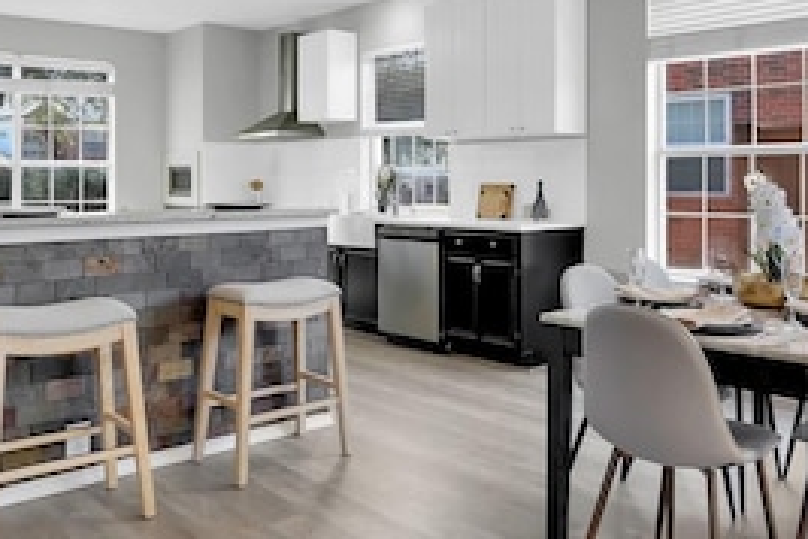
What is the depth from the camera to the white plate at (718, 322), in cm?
243.0
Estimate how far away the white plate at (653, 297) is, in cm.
283.0
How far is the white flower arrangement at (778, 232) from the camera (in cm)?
278.3
